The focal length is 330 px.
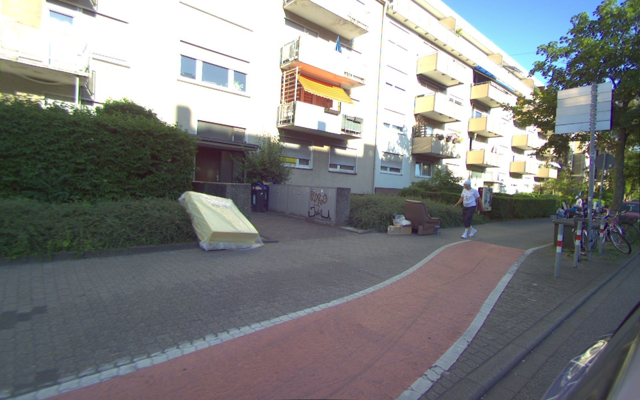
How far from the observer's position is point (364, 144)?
2008cm

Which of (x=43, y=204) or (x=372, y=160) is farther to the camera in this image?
(x=372, y=160)

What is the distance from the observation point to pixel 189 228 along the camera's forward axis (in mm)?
6342

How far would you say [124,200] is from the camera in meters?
6.50

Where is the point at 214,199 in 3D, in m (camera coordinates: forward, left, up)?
(7.03, 2.14, -0.06)

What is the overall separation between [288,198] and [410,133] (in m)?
14.0

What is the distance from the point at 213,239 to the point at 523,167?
122 ft

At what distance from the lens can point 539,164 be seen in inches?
1434

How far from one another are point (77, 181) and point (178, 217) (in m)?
2.70

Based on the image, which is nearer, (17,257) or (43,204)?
(17,257)

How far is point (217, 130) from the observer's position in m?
13.7

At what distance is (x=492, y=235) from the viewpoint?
412 inches

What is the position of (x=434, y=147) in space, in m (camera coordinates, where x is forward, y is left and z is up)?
(22.29, -7.97, 3.19)

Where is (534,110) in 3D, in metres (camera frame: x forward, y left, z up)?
(13.64, -9.03, 3.42)

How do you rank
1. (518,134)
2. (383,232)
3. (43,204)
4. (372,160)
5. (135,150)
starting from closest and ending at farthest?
1. (43,204)
2. (135,150)
3. (383,232)
4. (372,160)
5. (518,134)

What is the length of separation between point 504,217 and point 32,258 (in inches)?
704

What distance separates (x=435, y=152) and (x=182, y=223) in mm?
21327

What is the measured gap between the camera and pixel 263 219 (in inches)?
422

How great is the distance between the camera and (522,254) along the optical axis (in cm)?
761

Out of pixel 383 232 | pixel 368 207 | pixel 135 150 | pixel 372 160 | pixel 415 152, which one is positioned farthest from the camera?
pixel 415 152

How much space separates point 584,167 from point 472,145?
36.0 metres

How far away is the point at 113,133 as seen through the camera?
746cm

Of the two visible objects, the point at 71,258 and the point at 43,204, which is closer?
the point at 71,258
